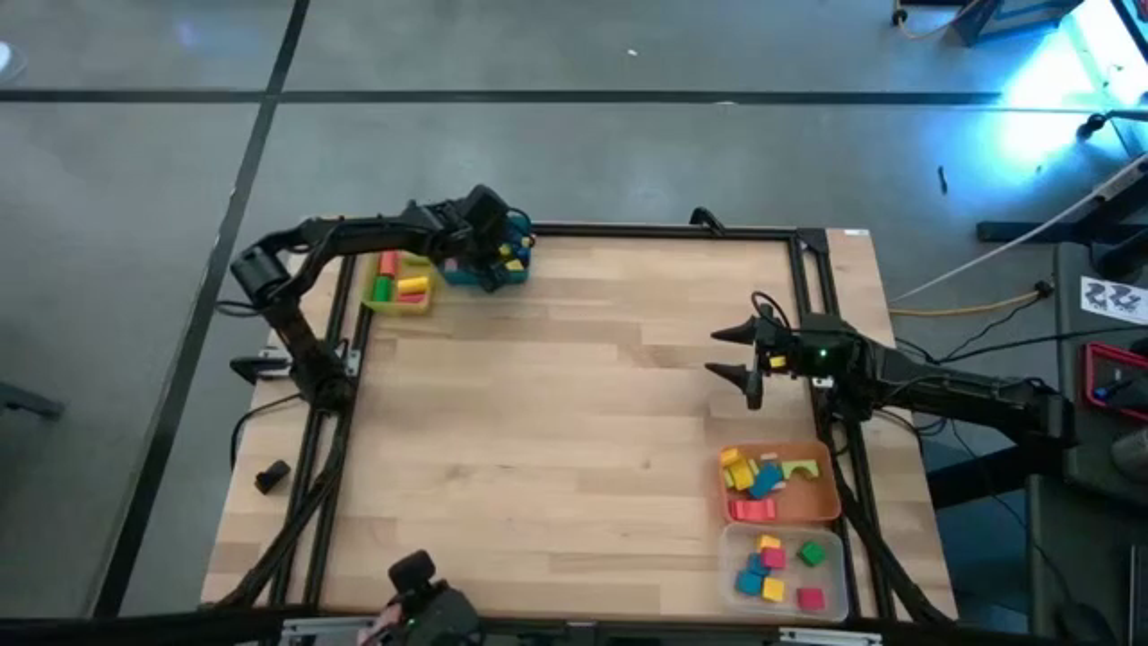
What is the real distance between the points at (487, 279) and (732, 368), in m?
0.455
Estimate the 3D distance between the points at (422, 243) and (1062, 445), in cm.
96.1
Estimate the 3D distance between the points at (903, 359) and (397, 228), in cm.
76.9
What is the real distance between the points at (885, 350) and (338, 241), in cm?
79.8
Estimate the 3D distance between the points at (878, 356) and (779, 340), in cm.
14.5
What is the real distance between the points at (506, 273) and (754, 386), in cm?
46.5
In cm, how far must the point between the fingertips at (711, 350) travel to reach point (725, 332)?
4.0
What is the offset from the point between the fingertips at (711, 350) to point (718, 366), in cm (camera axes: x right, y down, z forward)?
0.4, 2.5, -3.3
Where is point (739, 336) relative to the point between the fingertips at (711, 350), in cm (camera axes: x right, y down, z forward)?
4.9, -2.5, -0.1
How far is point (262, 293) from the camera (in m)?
0.697
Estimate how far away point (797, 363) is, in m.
0.898
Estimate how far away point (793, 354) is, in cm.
90.3
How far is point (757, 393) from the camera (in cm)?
88.5
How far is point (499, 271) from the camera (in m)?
1.026
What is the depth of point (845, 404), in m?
0.924
